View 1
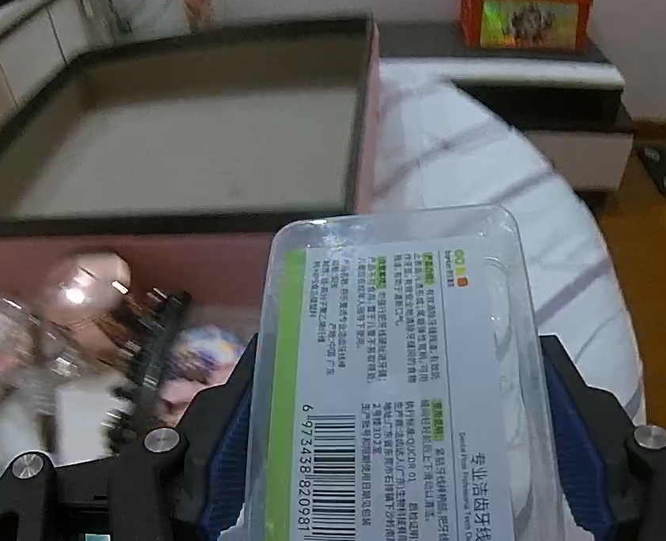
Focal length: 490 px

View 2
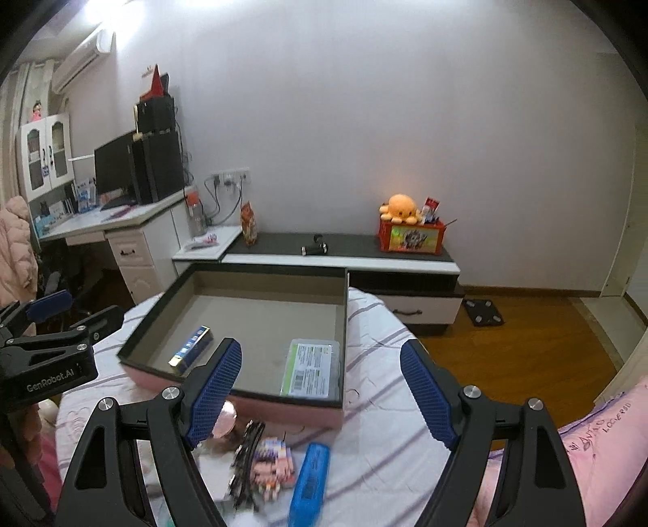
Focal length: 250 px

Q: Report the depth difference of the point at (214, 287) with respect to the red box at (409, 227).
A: -0.723 m
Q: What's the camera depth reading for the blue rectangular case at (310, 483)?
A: 0.168 m
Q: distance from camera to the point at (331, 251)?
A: 1.247 m
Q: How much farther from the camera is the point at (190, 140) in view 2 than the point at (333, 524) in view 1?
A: 1.099 m
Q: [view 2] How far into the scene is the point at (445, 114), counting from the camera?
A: 1.001 m
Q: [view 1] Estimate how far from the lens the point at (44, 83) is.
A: 0.341 m
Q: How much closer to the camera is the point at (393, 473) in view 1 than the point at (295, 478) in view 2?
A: 0.096 m
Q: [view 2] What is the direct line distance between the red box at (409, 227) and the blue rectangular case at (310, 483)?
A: 1.169 m
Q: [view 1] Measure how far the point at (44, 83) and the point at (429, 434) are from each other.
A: 0.414 m
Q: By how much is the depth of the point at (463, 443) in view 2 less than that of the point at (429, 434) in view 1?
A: 0.035 m
